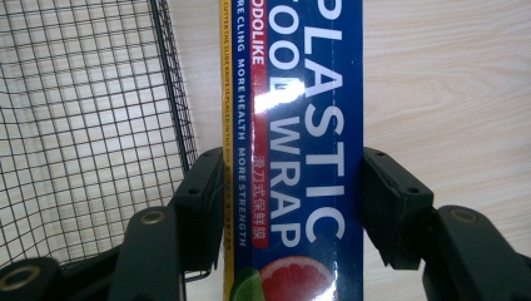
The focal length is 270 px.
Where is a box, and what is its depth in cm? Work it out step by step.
Location: (292, 40)
Opposite edges: (224, 150), (362, 150)
Size in the image = 362 - 224 = 138 px
Real size ≈ 4.5 cm
Depth = focal length * real size / size in the image = 270 * 4.5 / 138 = 8.8 cm
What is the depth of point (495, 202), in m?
0.309
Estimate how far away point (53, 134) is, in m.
0.241
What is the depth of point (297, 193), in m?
0.084
